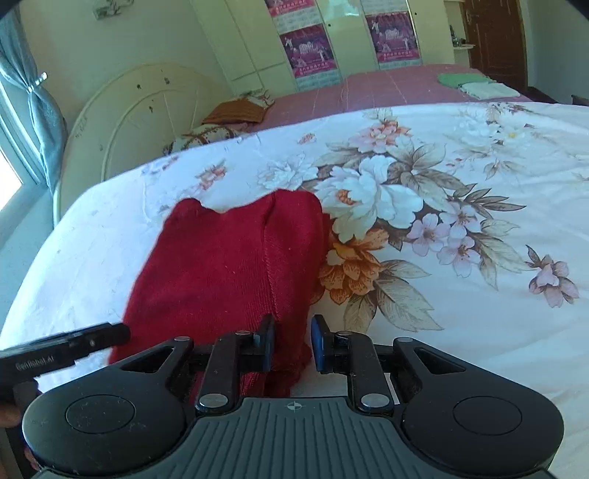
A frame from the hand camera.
1. What's the camera depth reading for the spot at pixel <165, 212>? In millimetres, please.
389mm
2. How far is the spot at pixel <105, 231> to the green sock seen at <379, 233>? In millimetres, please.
green sock not visible
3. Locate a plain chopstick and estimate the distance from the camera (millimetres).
plain chopstick not found
4. Locate any bedsheet and estimate the distance from the camera (millimetres).
<478, 313>, 149mm
5. Estimate, in the real 3D scene, the distance from the spot at pixel <385, 268> to the garment seen at <228, 258>. In millimetres, please.
116mm
6. How far is the spot at pixel <105, 272> from where the picture was taken? In millimetres, please.
344mm
